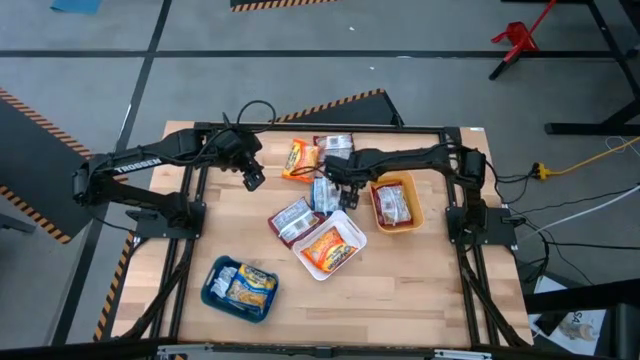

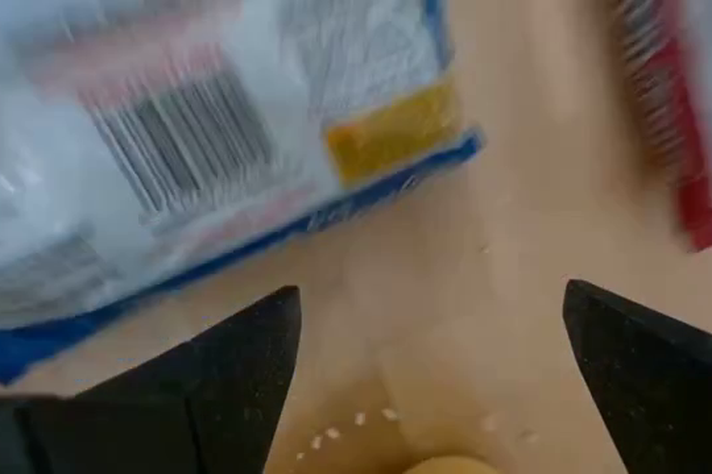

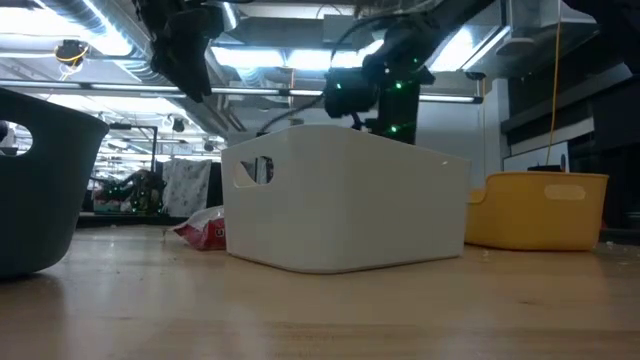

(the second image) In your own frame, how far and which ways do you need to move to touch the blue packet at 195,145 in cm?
Along the gripper's own axes, the blue packet at 195,145 is offset from the fingertips by 5.2 centimeters to the left, 4.1 centimeters up and 0.3 centimeters back.

